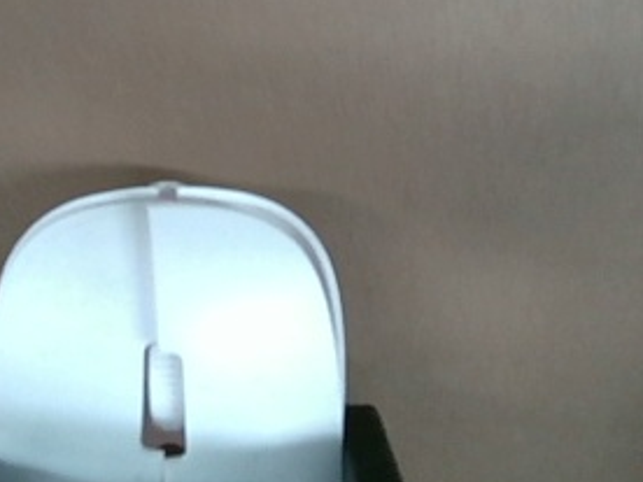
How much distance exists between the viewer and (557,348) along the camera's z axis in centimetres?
17.4

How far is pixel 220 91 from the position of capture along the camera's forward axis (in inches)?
5.96

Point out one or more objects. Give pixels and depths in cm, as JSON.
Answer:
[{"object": "small glossy white oval mouse", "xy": [164, 415], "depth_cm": 13.2}]

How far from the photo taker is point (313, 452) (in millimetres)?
136

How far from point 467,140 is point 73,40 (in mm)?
70

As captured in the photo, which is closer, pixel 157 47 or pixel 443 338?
pixel 157 47

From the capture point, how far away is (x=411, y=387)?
172 mm

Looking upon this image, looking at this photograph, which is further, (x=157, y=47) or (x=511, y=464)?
(x=511, y=464)

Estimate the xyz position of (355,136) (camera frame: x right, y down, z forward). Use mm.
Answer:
(6, -18, 157)

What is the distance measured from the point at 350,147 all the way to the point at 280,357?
42 millimetres

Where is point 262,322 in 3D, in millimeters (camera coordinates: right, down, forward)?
(-9, 12, 133)

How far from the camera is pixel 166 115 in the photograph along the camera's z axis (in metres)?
0.15

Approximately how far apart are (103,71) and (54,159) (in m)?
0.02

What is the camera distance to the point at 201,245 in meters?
0.13

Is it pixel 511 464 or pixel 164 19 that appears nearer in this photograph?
pixel 164 19

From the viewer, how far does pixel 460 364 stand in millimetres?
172

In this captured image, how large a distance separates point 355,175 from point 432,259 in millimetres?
21

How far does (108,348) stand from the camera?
0.431 ft
